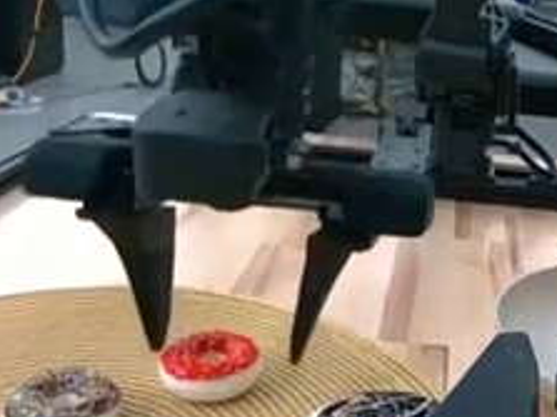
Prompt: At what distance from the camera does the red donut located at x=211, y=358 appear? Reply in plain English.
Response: From where the picture was taken, the red donut located at x=211, y=358 is about 45.7cm away.

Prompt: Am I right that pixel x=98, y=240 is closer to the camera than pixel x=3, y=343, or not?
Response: no

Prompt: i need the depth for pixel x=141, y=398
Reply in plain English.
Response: Pixel x=141, y=398 appears at a camera distance of 45.6cm.

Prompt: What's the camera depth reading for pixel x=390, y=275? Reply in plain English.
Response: The camera sees pixel x=390, y=275 at a depth of 64.4cm.

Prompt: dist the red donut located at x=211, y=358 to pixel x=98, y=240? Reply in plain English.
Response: The Euclidean distance from the red donut located at x=211, y=358 to pixel x=98, y=240 measures 28.2cm.

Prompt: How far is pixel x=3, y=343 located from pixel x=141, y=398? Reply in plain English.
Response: distance from pixel x=3, y=343 to pixel x=141, y=398 is roughly 10.4cm

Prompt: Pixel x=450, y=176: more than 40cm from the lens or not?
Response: yes

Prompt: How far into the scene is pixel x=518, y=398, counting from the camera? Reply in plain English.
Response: The photo places pixel x=518, y=398 at a depth of 8.1cm.

